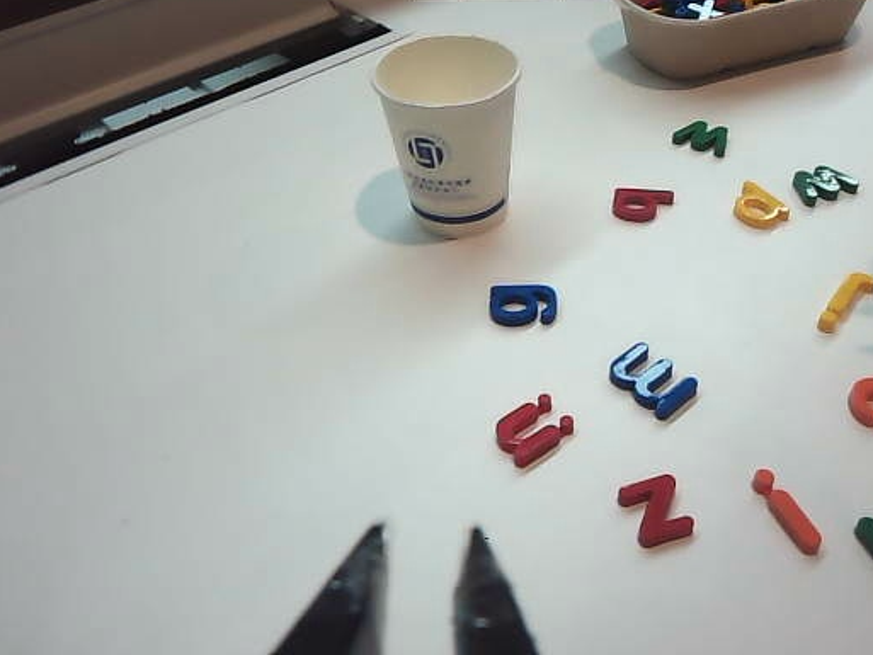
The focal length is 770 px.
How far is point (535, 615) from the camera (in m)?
0.255
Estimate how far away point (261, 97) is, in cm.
53.7
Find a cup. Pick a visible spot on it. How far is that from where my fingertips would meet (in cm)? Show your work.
Where the fingertips would meet: pixel (424, 558), depth ≈ 9.5 cm
Cup: pixel (445, 89), depth ≈ 41.1 cm
Ahead = object depth − fingertip depth = 41.1 − 9.5 = 31.6 cm
Right of the fingertips ≈ -2.0 cm
Down from the fingertips ≈ -12.3 cm
Straight-line distance = √(ahead² + right² + down²) = √(31.6² + (-2.0)² + (-12.3)²) = 34.0 cm
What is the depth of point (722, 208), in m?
0.414
